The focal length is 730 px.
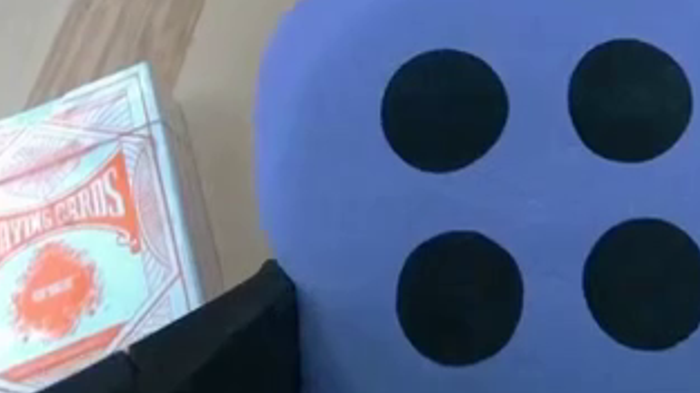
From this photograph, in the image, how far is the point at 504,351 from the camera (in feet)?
0.310

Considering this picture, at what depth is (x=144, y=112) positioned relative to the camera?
0.205m

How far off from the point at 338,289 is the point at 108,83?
138 millimetres

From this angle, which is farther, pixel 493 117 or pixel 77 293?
pixel 77 293

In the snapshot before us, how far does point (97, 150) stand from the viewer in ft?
0.666

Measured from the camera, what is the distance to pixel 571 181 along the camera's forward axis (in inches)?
3.67

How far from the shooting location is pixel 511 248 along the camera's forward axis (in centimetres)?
9.4

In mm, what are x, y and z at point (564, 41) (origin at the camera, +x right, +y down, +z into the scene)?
(29, -21, 94)

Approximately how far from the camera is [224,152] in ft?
0.710

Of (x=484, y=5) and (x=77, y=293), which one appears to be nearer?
(x=484, y=5)

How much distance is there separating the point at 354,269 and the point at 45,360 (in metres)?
0.110

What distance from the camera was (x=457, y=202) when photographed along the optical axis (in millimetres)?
95

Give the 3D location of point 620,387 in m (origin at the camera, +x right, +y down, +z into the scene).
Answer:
(0.036, 0.025, 0.092)

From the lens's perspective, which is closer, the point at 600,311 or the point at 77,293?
the point at 600,311

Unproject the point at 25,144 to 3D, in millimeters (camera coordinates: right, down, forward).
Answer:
(-84, -14, 210)

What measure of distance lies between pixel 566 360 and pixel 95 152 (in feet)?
0.485

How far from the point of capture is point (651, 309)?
0.092 metres

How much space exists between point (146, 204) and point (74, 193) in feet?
0.067

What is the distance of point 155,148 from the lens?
0.199 meters

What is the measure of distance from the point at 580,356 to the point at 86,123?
157 mm

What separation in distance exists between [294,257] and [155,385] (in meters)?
0.030
